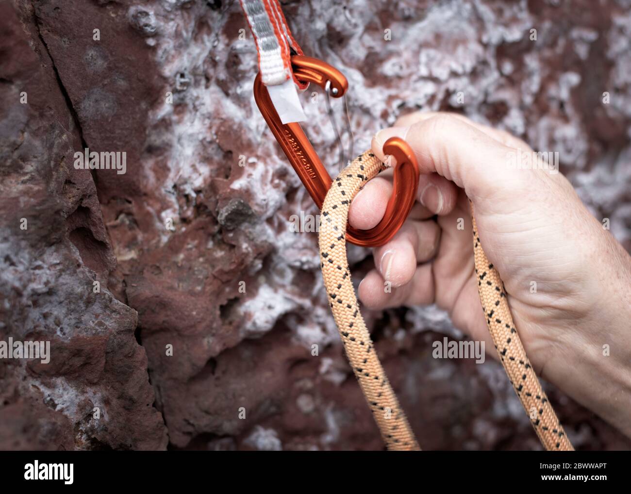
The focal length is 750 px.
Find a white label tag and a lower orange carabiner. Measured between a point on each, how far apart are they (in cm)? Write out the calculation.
White label tag: at (286, 102), depth ≈ 30.7 cm
Lower orange carabiner: at (319, 170), depth ≈ 32.6 cm
Gap in the image plane ≈ 2.9 cm
Depth gap = 32.6 - 30.7 = 1.9 cm
Distance = sqrt(gap in the image plane^2 + depth gap^2) = sqrt(2.9^2 + 1.9^2) = 3.5 cm
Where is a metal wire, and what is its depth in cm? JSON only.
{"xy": [336, 128], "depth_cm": 36.1}
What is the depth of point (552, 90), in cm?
42.5
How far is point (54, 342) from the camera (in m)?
0.297
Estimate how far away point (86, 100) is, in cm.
32.2
